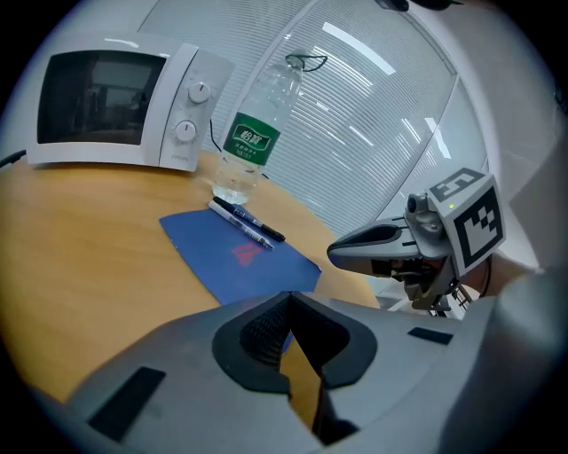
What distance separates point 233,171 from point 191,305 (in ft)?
0.693

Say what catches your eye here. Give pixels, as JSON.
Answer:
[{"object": "white microwave", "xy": [107, 107]}, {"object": "water bottle", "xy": [253, 134]}]

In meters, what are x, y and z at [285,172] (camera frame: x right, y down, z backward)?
(-0.004, -0.286, -0.674)

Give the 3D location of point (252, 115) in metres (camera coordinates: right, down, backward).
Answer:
(-0.053, -0.177, -0.173)

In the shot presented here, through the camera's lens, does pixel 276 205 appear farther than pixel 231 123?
No

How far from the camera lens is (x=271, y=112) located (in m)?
0.175

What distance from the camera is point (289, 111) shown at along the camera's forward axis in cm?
19.1

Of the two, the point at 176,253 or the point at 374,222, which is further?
the point at 374,222

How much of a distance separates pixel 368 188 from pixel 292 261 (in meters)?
0.766

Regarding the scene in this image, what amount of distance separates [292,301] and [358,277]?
0.240 m

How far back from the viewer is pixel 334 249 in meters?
0.160

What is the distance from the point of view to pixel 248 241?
19.8cm

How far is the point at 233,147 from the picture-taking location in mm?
198

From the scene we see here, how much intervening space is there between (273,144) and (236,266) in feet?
0.712

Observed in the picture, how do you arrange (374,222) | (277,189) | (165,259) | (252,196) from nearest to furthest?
(165,259), (374,222), (252,196), (277,189)

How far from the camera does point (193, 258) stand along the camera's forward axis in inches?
5.12

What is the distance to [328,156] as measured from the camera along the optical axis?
634mm

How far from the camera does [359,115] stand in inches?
20.35
